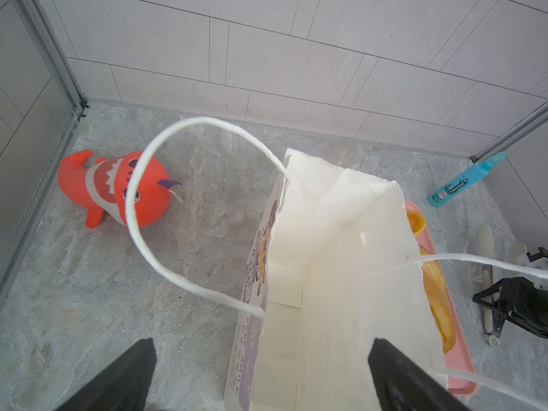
- What's the distance from my viewpoint to the surface at x=475, y=285? Give it in centimeters.
- roughly 55 centimeters
- Find the distance between the surface at x=520, y=368 and the camera. Give it in centimeters.
- roughly 48 centimeters
- The surface at x=239, y=260 or the surface at x=476, y=147: which one is nearer the camera?
- the surface at x=239, y=260
- Need to know the nearer one: the surface at x=315, y=199 or the surface at x=451, y=61.
- the surface at x=315, y=199
- The surface at x=381, y=359 is how far from the camera? Give it in centimeters.
- roughly 8 centimeters
- Please determine how far apart the surface at x=239, y=260 and the surface at x=476, y=147 are. Give it in centimeters.
- roughly 84 centimeters
- How far off is the surface at x=520, y=368 from the surface at x=451, y=61? Give it in centimeters.
- roughly 63 centimeters
